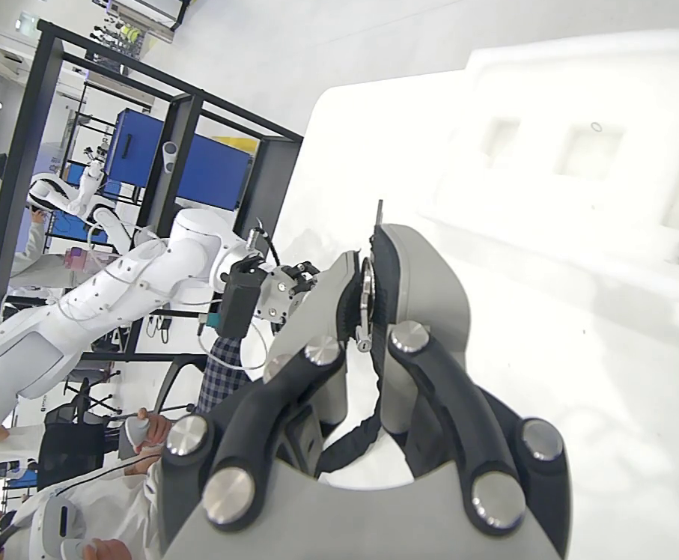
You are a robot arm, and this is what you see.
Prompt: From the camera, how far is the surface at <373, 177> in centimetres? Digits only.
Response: 54.6

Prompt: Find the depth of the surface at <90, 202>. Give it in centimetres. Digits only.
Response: 268.7

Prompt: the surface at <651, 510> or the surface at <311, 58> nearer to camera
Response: surface at <651, 510>

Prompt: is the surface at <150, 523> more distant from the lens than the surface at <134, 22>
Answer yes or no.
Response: No.

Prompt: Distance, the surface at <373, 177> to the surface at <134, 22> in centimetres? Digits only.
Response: 594.0

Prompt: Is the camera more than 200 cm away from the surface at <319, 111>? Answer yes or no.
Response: No.

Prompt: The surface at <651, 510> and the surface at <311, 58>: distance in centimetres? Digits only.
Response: 236.6

